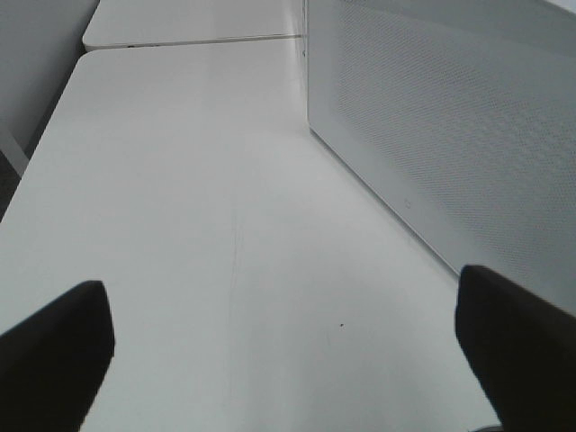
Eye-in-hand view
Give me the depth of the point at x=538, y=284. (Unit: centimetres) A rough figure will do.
Around 32 centimetres

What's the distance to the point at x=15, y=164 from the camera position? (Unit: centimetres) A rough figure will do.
Around 61 centimetres

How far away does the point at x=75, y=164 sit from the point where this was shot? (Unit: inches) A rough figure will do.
Around 21 inches

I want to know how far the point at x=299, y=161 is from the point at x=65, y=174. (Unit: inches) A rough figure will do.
Around 11 inches

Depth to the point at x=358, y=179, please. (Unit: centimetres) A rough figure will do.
Around 50 centimetres

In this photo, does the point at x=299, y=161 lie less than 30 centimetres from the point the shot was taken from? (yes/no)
No

